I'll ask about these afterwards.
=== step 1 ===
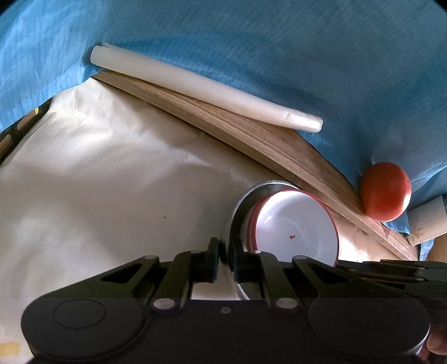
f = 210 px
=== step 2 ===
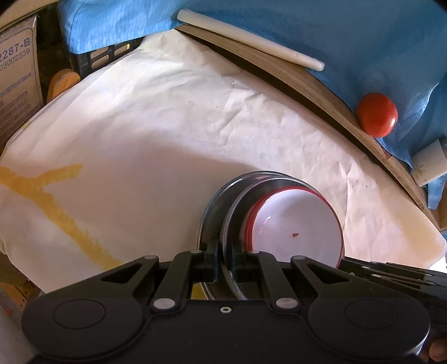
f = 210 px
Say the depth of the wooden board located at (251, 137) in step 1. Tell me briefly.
It's about 18.0 centimeters away.
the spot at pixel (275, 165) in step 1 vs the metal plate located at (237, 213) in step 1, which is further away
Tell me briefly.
The spot at pixel (275, 165) in step 1, I'd say.
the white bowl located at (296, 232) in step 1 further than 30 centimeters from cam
no
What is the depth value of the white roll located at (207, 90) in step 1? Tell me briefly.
Estimated at 15.8 centimeters.
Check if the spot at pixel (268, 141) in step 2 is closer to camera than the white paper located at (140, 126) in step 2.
no
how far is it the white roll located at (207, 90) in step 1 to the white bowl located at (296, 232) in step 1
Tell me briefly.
I'd say 15.0 centimeters.
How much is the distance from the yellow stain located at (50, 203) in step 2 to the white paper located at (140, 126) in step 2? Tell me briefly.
Roughly 13.4 centimeters.
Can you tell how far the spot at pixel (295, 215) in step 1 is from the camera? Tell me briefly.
Around 18.7 centimeters.
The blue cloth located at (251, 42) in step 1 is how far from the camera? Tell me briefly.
The depth is 15.0 centimeters.
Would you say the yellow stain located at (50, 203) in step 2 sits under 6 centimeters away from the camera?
no
